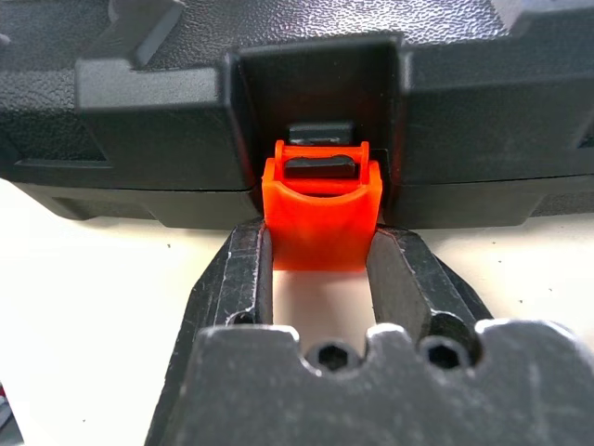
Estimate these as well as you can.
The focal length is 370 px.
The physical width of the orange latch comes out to 2.8 cm.
